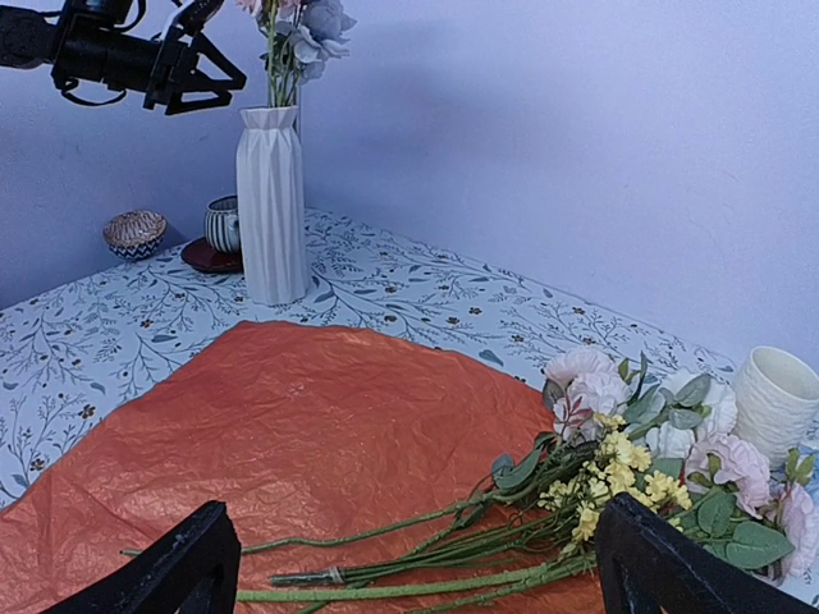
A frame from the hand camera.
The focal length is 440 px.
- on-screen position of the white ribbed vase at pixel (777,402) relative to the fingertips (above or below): Above
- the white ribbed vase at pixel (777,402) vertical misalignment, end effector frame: Down: 106 millimetres
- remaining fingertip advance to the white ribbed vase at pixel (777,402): 150 millimetres
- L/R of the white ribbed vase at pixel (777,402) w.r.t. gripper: Right
